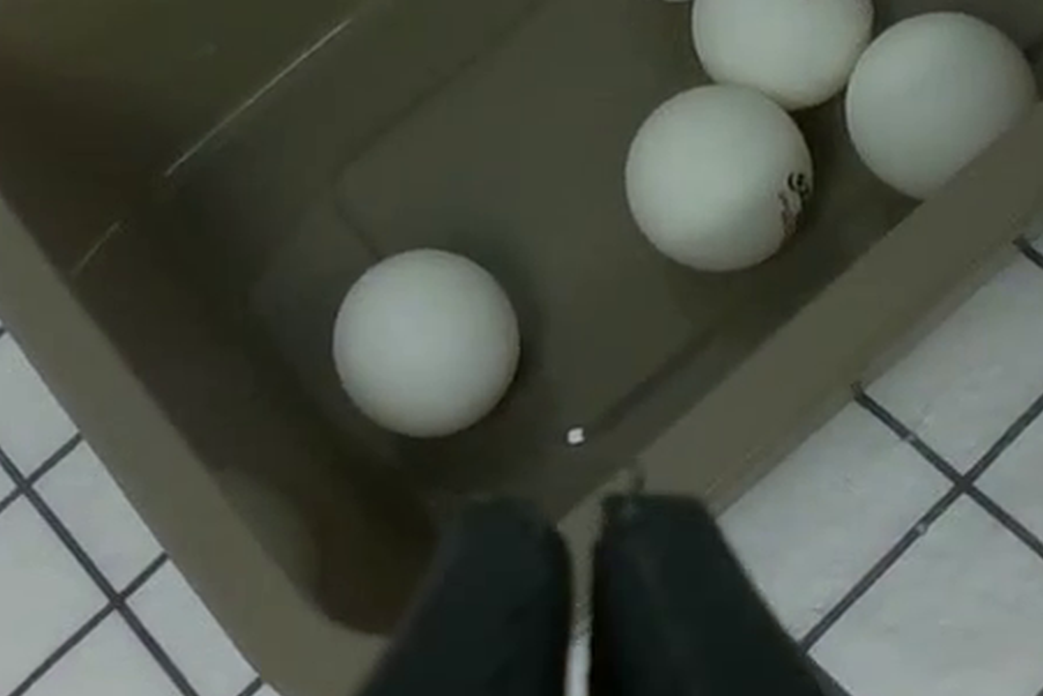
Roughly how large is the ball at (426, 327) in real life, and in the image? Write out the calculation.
Actual span ≈ 3.9 cm
Endpoints: (426, 250), (426, 435)
Span in pixels = 435 - 250 = 185 px
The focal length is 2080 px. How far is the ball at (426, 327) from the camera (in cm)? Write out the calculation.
Distance = focal length * actual span / span in pixels = 2080 * 3.9 / 185 = 43.8 cm
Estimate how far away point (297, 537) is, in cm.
37.5
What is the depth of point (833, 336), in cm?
34.7
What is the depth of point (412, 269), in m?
0.441
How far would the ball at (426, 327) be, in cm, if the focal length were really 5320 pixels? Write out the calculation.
Distance = focal length * actual span / span in pixels = 5320 * 3.9 / 185 = 112.2 cm
